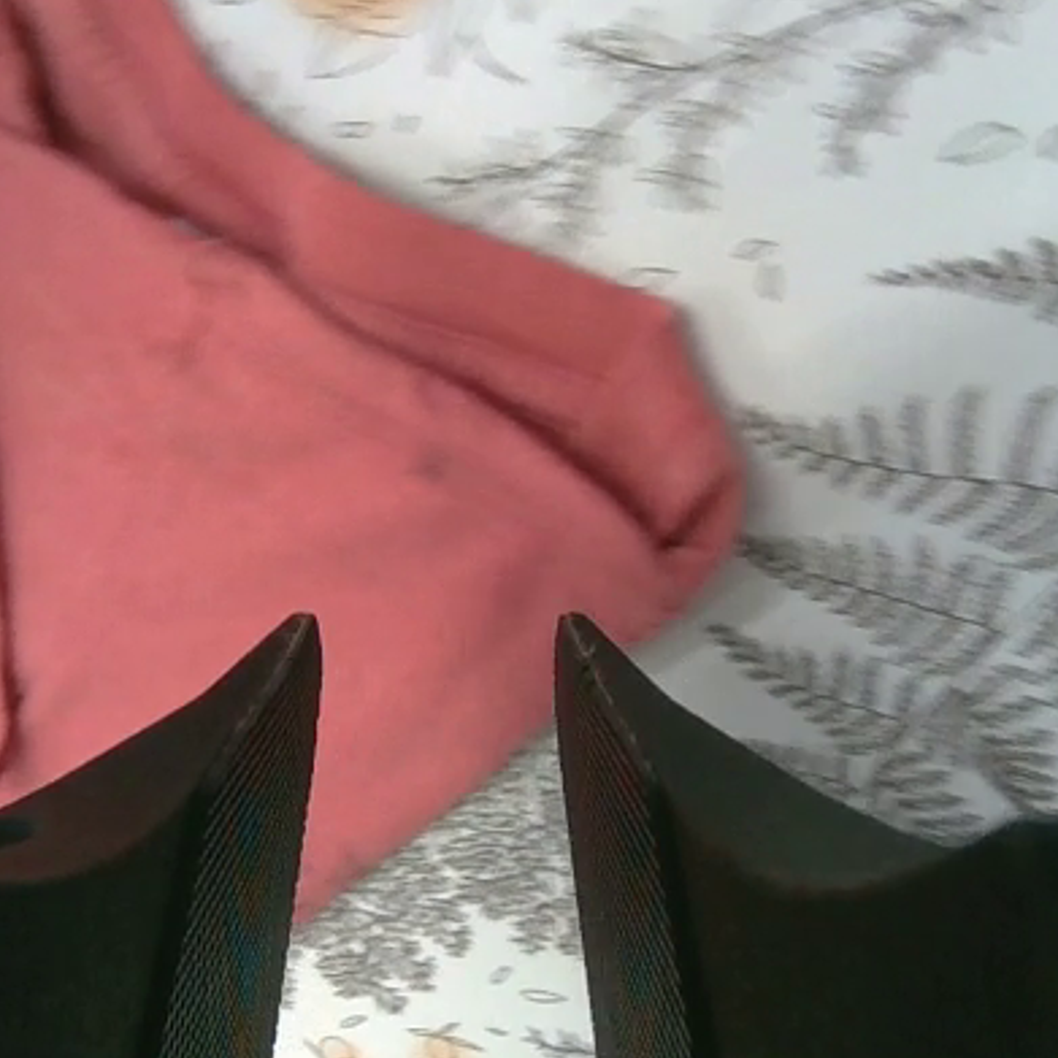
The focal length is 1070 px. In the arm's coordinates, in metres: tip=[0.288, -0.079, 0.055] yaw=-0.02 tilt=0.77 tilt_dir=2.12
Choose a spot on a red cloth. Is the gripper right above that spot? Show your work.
Red cloth: pixel (25, 382)
Going straight down, the gripper lands at: (548, 560)
Error right in the image ≈ -0.128 m
Error up in the image ≈ 0.022 m
Image right, in the arm's axes = (cos(yaw), sin(yaw)) = (cos(-0.02), sin(-0.02)) = (1.000, -0.020)
Image up, in the arm's axes = (-sin(yaw), cos(yaw)) = (0.020, 1.000)
Move = error right × image right + error up × image up = -0.128 × (1.000, -0.020) + 0.022 × (0.020, 1.000) = (-0.128, 0.025) m
New position = tip + move = (0.288, -0.079) + (-0.128, 0.025) = (0.160, -0.054) m
Distance to move = √((-0.128)² + 0.025²) = 0.130 m
Lined up (within 0.02 m)? 0.130 ≥ 0.02, so no
